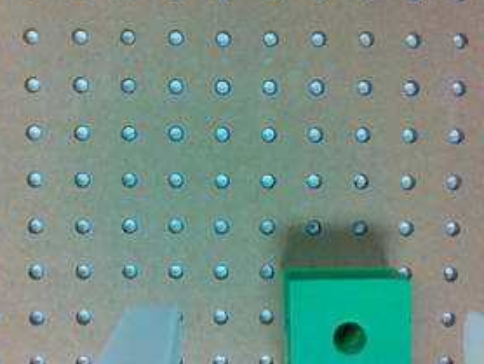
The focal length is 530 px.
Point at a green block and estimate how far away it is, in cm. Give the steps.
Position in the image: (345, 314)
Edge pixels: (284, 330), (410, 330)
Apparent span = 410 - 284 = 126 px
Physical span ≈ 6.1 cm
Distance = focal length * physical span / apparent span = 530 * 6.1 / 126 = 25.7 cm
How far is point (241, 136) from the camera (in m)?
0.289
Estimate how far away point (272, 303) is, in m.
0.297
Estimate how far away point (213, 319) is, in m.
0.297
